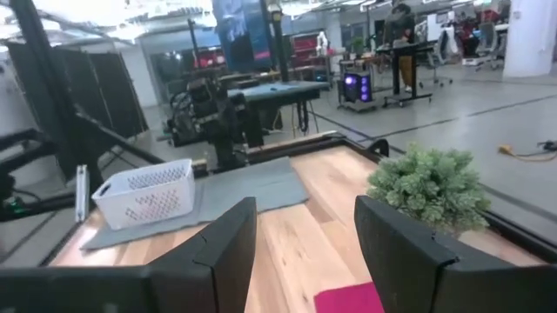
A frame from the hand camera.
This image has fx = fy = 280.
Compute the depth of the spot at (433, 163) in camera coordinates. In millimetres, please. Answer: 361 mm
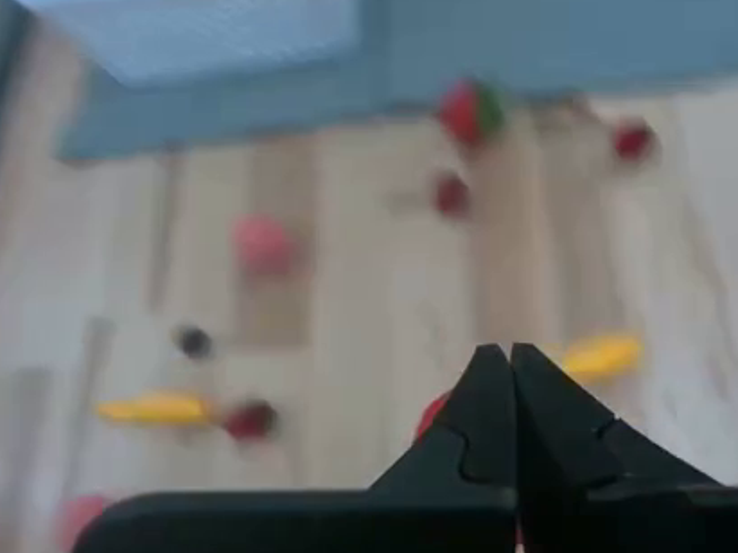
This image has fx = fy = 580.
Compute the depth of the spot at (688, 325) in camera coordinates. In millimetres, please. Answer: 271 mm
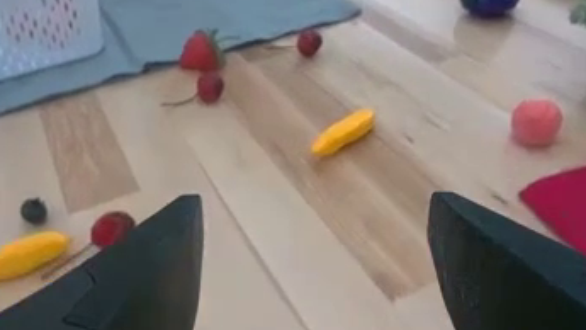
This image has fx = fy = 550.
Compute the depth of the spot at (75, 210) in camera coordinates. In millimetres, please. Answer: 338 mm
